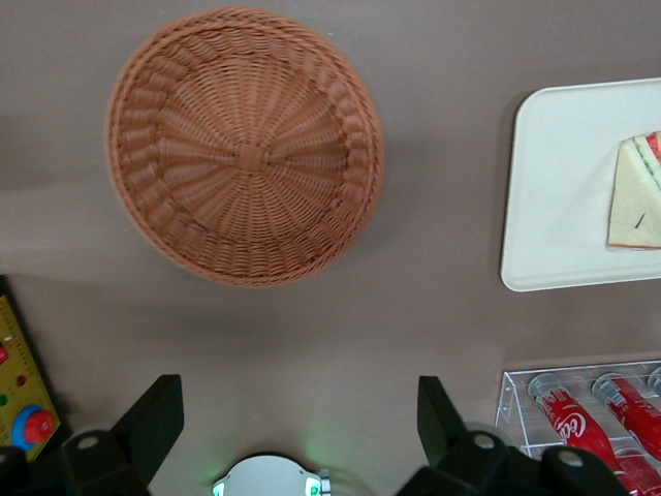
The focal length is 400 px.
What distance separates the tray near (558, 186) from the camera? 50.5 cm from the camera.
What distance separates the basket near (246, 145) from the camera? 46.0 cm from the camera.
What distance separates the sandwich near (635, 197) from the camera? 51.5 cm from the camera.
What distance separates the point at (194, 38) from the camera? 38.4 cm from the camera.
